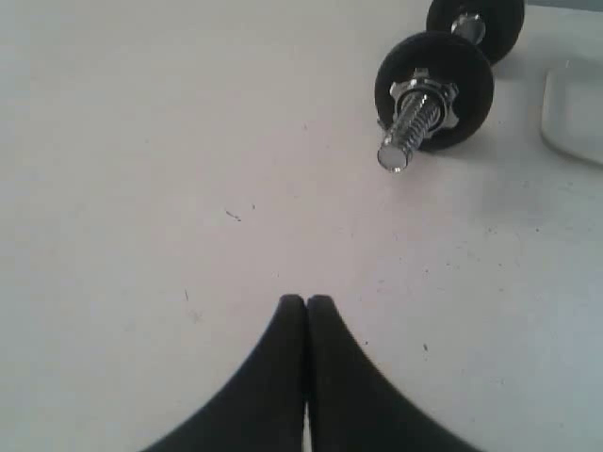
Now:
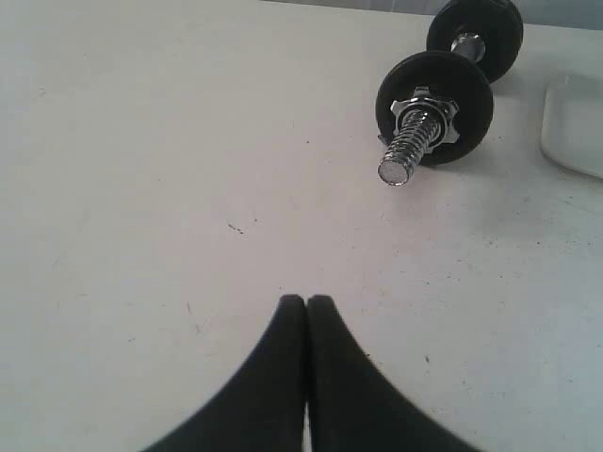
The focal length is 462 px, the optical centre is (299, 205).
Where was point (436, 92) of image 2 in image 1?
[436, 75]
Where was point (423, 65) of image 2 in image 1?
[422, 46]
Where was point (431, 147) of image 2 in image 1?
[430, 132]
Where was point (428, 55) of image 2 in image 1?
[427, 35]
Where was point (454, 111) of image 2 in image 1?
[454, 94]
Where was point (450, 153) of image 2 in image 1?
[450, 137]
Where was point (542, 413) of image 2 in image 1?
[540, 402]
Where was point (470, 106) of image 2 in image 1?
[471, 90]
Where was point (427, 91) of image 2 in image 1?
[426, 74]
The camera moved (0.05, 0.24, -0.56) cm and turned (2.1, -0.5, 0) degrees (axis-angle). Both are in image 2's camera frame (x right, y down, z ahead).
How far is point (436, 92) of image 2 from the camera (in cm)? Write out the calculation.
Same point in image 1: (436, 75)
Lens distortion: small
Without the rotation = (436, 75) rotated by (-2.1, 0.5, 0) degrees = (439, 93)
Disparity in x = 439 − 436 = 3 px, too small to triangulate
Depth by eye ≈ 35.4 cm
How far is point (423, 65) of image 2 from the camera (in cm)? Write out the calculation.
Same point in image 1: (422, 46)
Lens distortion: small
Without the rotation = (422, 46) rotated by (-2.1, 0.5, 0) degrees = (425, 64)
Disparity in x = 425 − 423 = 2 px, too small to triangulate
Depth by eye ≈ 35.5 cm
